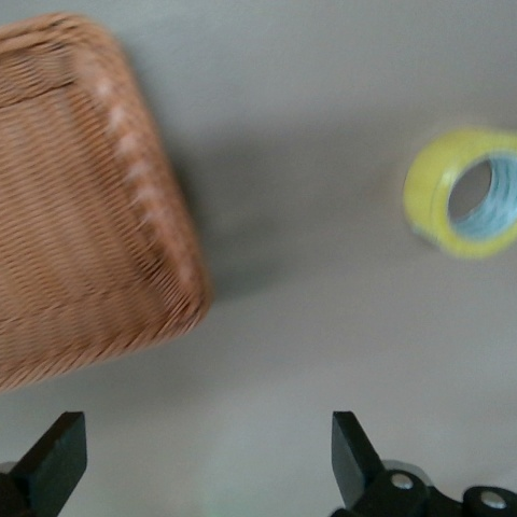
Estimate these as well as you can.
<question>Trimming one side off the image so that the brown basket seen at 44,259 stays in, which side goes, the right or left?</question>
<answer>Right</answer>
<question>Should a rope on the brown basket seen at 44,259 be pulled leftwards to centre it in the frame?</question>
<answer>No</answer>
<question>To separate the tape from the gripper, is it good advice to move the tape toward the camera image's right?</question>
<answer>Yes</answer>
